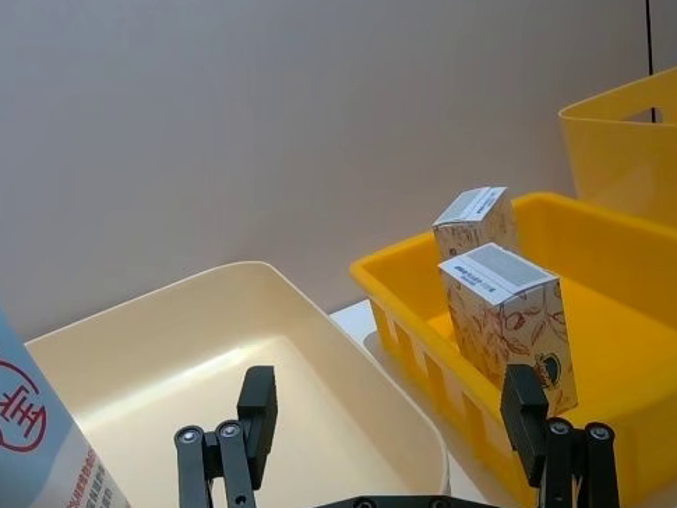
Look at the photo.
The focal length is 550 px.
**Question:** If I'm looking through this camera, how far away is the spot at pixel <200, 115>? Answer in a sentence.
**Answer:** The z-distance from the camera to the spot at pixel <200, 115> is 43.7 centimeters.

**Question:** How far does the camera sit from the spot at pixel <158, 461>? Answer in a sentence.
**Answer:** The spot at pixel <158, 461> sits 38.2 centimeters from the camera.

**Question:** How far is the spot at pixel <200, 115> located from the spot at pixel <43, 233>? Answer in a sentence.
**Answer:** The direct distance between the spot at pixel <200, 115> and the spot at pixel <43, 233> works out to 14.8 centimeters.

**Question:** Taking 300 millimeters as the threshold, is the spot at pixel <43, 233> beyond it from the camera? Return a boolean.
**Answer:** True

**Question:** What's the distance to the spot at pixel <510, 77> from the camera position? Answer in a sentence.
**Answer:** The range from the camera to the spot at pixel <510, 77> is 51.1 centimeters.

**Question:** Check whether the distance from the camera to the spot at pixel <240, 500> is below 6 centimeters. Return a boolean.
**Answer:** False

